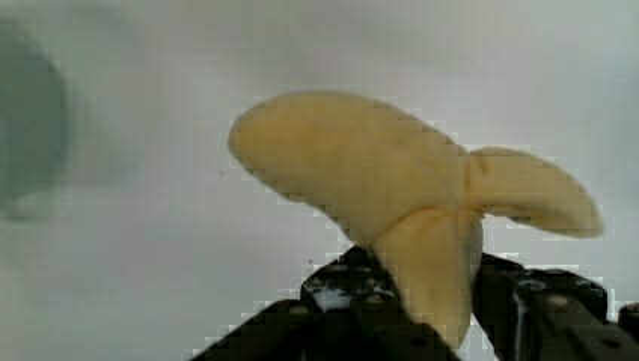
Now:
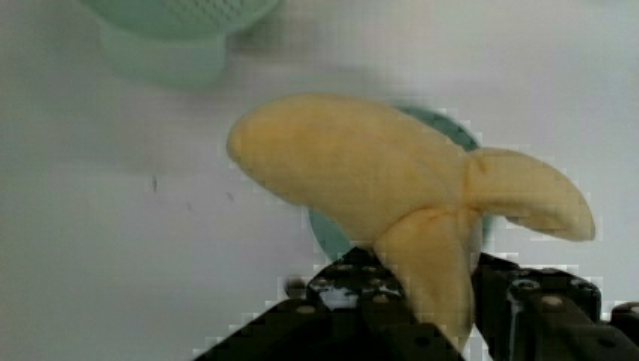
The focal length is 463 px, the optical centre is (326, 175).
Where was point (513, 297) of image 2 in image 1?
on the gripper
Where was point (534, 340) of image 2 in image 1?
on the gripper
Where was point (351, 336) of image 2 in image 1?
on the gripper
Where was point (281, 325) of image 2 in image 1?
on the gripper
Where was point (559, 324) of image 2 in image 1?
on the gripper
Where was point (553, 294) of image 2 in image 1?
on the gripper
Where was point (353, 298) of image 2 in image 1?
on the gripper
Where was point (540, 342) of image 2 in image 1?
on the gripper
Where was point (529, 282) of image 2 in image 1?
on the gripper
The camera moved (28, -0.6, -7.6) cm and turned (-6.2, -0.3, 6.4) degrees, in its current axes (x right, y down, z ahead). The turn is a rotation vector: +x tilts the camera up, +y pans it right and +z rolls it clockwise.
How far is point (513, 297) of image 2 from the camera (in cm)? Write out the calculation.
Same point in image 1: it moves with the camera, so can't triangulate
Estimated depth: about 12.5 cm
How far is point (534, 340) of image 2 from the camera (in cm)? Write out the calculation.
Same point in image 1: it moves with the camera, so can't triangulate
Estimated depth: about 11.4 cm
